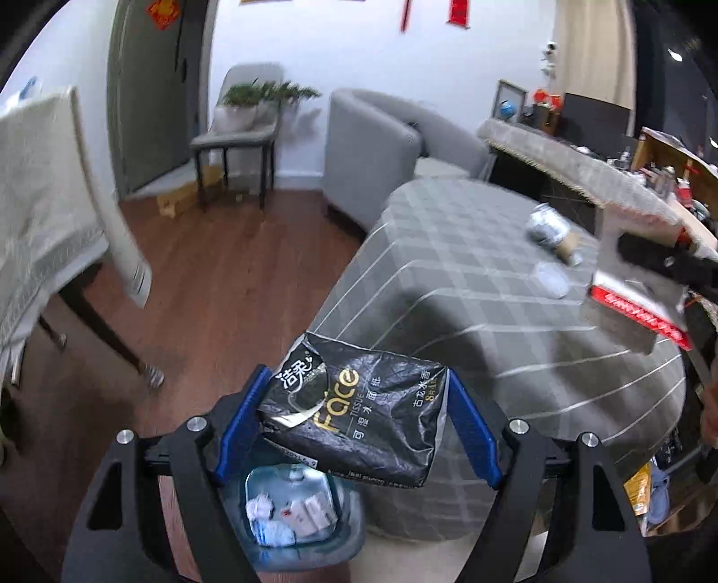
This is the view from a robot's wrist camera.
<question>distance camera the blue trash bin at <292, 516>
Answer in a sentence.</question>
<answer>The blue trash bin at <292, 516> appears at a camera distance of 40.8 cm.</answer>
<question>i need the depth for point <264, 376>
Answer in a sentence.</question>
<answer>The estimated depth of point <264, 376> from the camera is 10.0 cm.</answer>
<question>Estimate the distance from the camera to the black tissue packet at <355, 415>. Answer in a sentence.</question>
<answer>From where the picture was taken, the black tissue packet at <355, 415> is about 9.6 cm away.</answer>
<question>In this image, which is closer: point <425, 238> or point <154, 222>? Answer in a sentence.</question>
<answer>The nearer to the camera, of point <425, 238> and point <154, 222>, is point <425, 238>.</answer>
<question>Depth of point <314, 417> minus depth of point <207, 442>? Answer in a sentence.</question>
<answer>From the camera, point <314, 417> is more distant than point <207, 442> by 3.0 cm.</answer>
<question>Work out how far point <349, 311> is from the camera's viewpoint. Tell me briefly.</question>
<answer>From the lens, point <349, 311> is about 25.4 cm away.</answer>
